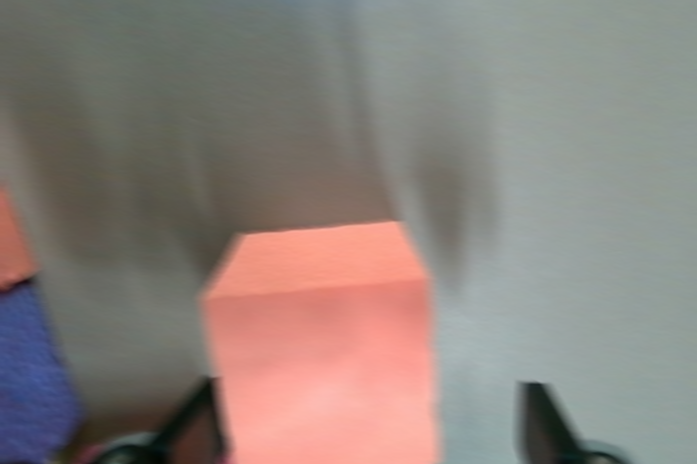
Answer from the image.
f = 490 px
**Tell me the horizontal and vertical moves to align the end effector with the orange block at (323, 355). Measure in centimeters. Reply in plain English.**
To point right at the orange block at (323, 355), I need to shift 1.0 cm to the left and 3.4 cm up.

